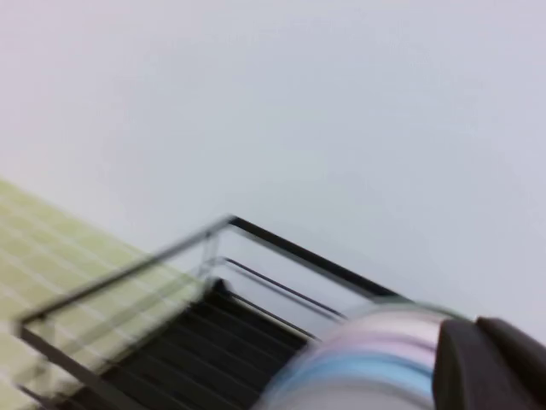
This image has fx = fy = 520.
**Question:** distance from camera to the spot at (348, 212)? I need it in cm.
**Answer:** 52.7 cm

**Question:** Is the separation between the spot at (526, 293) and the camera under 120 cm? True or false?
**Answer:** True

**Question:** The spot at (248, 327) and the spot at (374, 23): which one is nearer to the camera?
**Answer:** The spot at (374, 23)

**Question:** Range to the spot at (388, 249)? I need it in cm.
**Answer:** 52.4 cm

